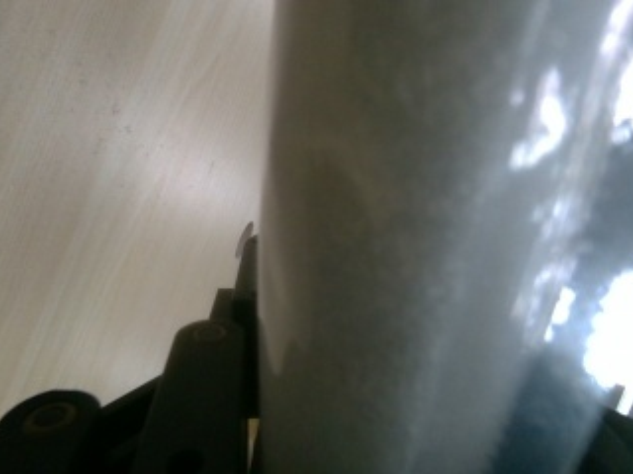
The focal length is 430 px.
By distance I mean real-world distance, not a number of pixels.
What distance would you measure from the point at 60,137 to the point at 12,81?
0.031 metres

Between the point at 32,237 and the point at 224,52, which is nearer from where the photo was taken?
the point at 32,237

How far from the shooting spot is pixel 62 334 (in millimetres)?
215

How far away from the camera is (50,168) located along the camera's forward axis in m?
0.166

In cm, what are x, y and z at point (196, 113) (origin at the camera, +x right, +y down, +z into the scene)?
(-7.6, -7.9, 26.9)

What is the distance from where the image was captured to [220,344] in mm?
75

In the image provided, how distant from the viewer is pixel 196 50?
24.3 centimetres

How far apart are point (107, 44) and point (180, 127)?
86 millimetres

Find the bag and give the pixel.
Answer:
[461, 245]

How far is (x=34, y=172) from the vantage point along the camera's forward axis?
15.9 centimetres

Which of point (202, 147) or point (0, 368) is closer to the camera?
point (0, 368)

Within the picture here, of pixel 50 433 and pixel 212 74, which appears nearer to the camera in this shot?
pixel 50 433

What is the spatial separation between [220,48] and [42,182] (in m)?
0.152

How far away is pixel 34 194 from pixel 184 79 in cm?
11.4

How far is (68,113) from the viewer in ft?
0.541

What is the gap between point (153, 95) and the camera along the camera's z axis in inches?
8.57

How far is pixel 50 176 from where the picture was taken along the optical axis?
0.167 metres

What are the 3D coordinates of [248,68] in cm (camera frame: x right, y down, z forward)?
(-5.1, -12.6, 31.6)
